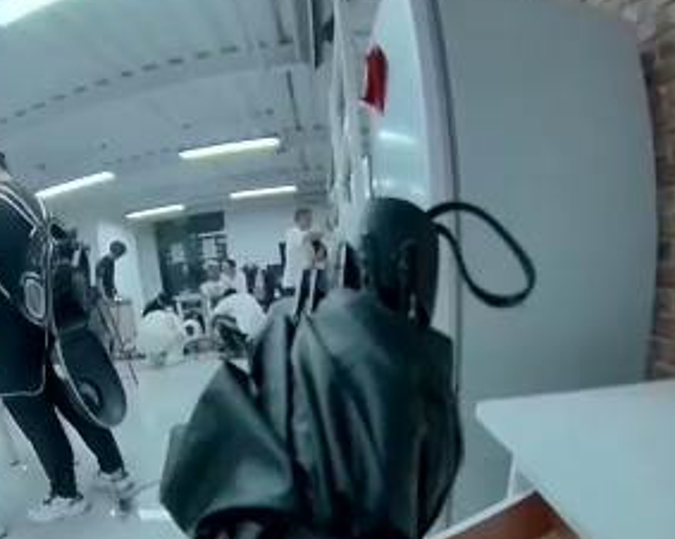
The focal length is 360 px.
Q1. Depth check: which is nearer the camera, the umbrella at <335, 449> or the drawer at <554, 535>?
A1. Looking at the umbrella at <335, 449> and the drawer at <554, 535>, what sits nearer the lens is the umbrella.

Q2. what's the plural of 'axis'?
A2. The plural of 'axis' is 'axes'.

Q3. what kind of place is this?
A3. indoor room with strip ceiling lights

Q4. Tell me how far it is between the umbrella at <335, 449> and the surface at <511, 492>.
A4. The distance from the umbrella at <335, 449> to the surface at <511, 492> is 0.524 metres.

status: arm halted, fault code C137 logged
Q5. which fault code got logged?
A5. C137

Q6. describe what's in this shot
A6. A folded black umbrella with a wrist loop is up close in front of the camera, with a white tabletop to the right and several people standing and crouching in the room behind.

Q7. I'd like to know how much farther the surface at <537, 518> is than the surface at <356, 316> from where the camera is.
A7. Along the optical axis, the surface at <537, 518> is offset behind the surface at <356, 316> by 0.316 metres.

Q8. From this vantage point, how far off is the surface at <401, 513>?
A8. Measured from the camera, the surface at <401, 513> is 0.068 metres away.

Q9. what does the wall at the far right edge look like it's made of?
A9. It looks like it's made of brick.

